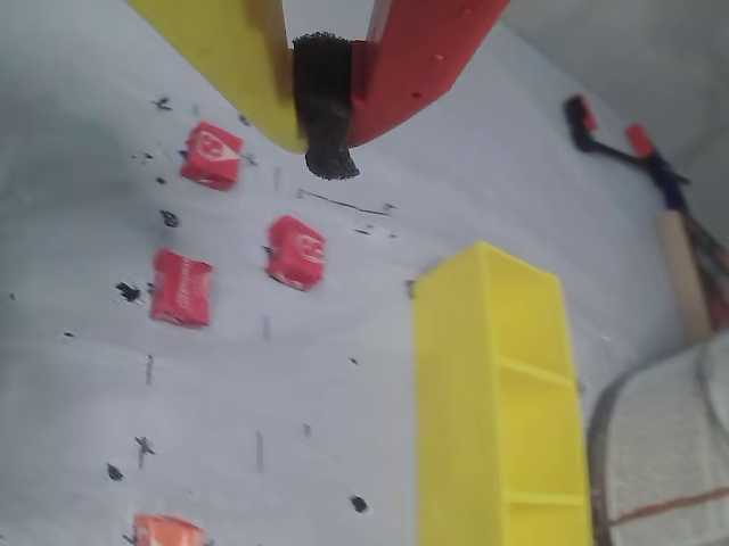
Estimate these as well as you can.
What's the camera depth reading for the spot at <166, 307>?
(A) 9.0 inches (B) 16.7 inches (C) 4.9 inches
A

